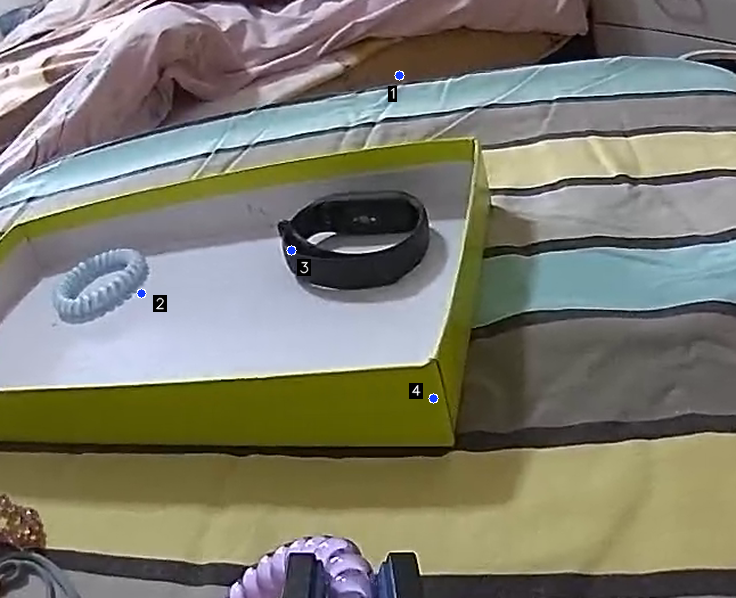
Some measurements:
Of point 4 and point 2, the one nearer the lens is point 4.
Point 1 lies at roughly 1.089 m from the camera.
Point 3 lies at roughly 0.295 m from the camera.
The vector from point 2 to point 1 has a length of 0.853 m.
